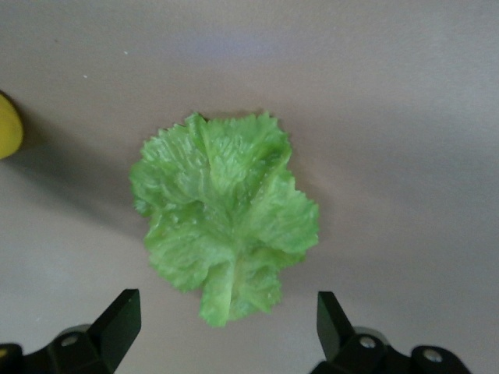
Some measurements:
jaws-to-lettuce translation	left 1 millimetre, then up 36 millimetres, then forward 26 millimetres
